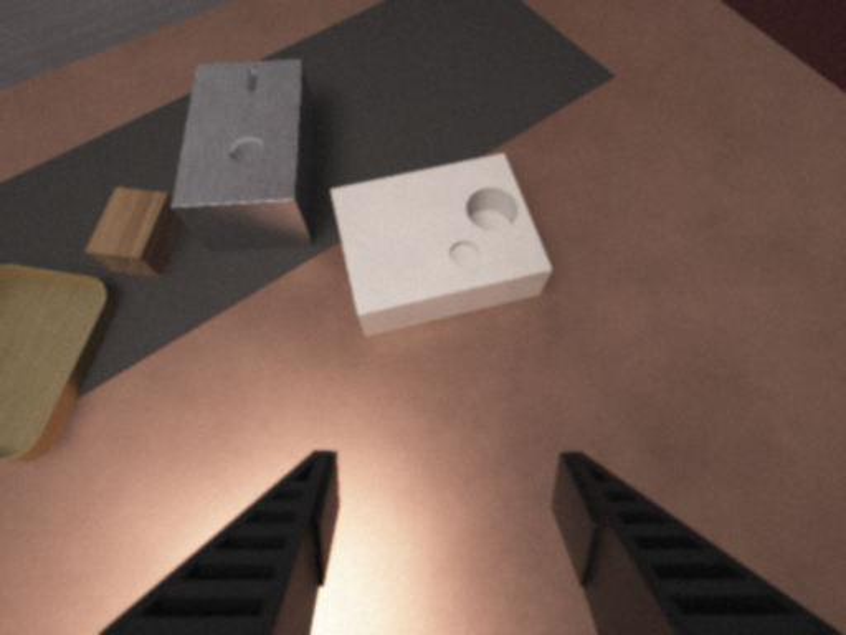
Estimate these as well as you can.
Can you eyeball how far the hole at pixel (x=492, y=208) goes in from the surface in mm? 26 millimetres.
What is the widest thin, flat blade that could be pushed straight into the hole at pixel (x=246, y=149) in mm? 24 millimetres.
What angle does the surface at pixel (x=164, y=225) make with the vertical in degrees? 1°.
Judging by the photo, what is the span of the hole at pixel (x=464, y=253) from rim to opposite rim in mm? 20 millimetres.
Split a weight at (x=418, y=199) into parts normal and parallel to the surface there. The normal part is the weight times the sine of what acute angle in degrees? 90°.
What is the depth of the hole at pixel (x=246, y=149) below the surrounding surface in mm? 5 millimetres.
